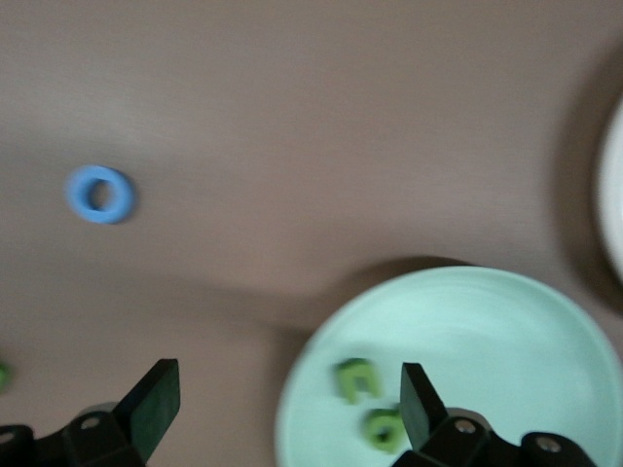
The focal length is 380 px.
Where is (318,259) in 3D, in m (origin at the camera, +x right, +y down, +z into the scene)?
(0.002, 0.013, 0.225)

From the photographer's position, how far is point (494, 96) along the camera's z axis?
0.712 feet

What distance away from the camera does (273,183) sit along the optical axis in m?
0.220

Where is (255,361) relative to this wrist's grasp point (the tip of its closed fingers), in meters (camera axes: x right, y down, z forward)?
(-0.026, 0.014, 0.067)

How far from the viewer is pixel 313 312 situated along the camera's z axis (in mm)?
229

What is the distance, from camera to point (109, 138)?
21.5 centimetres

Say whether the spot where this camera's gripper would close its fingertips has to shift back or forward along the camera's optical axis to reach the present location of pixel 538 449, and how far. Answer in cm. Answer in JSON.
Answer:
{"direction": "back", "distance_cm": 7.1}

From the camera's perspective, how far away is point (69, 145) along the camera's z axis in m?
0.215

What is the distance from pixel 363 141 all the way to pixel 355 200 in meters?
0.034

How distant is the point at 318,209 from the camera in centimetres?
22.2

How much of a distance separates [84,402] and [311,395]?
142mm

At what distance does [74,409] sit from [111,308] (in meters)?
0.070

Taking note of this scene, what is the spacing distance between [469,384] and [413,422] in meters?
0.121

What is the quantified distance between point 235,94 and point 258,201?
0.062 meters

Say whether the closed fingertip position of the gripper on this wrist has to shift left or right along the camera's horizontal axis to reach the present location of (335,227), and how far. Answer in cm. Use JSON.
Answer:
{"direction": "right", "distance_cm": 2.3}

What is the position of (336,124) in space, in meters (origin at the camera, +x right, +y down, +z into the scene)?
(0.012, -0.065, 0.217)

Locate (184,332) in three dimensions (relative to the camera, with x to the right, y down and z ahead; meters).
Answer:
(-0.079, 0.057, 0.229)

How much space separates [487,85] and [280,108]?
0.120 meters

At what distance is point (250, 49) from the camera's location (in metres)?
0.211

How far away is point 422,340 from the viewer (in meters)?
0.227

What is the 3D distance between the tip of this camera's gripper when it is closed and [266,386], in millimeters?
78

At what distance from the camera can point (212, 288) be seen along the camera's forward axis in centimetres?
22.6
